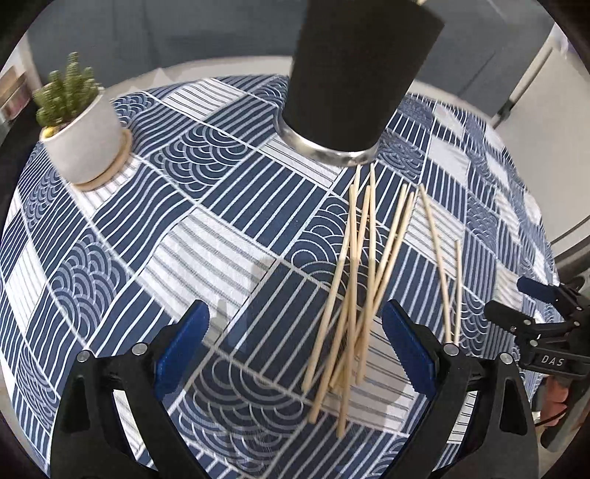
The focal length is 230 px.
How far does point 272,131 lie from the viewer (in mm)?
202

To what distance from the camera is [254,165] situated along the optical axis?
7.11 inches

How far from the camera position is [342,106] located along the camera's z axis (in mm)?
150

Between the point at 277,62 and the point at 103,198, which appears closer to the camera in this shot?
the point at 103,198

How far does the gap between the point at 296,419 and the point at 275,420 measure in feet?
0.044

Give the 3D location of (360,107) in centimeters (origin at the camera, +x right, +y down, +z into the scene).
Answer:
(5.1, -10.2, 14.8)

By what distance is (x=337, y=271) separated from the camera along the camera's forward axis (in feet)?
0.507

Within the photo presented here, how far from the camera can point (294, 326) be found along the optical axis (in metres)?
0.135

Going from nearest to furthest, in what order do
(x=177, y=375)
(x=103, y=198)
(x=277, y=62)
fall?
(x=177, y=375)
(x=103, y=198)
(x=277, y=62)

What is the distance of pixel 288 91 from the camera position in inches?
6.72

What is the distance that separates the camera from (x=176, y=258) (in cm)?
13.8

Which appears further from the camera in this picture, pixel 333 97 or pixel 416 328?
pixel 333 97

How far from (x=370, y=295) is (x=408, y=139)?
0.218 m

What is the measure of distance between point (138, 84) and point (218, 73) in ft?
0.454

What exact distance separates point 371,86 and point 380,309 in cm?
16.2

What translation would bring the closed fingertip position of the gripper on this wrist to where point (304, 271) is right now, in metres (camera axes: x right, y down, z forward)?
(0.008, -0.014, 0.021)

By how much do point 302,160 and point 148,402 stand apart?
196 mm

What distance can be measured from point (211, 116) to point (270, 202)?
12.4 centimetres

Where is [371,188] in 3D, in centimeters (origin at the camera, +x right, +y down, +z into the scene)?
(6.9, -4.7, 19.2)

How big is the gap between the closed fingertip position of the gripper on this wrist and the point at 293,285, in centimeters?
1.7

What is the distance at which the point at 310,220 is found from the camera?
0.553 ft

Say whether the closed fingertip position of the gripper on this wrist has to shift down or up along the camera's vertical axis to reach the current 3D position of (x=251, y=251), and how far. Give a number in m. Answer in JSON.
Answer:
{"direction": "up", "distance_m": 0.027}

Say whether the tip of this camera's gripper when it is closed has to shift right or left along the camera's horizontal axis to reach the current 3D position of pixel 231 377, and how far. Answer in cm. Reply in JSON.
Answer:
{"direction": "left", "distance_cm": 3.7}

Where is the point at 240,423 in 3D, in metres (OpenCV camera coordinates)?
(-0.033, 0.113, 0.103)

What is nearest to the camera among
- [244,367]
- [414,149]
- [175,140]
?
[244,367]

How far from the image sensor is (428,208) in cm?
19.6

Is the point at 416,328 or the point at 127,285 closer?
the point at 416,328
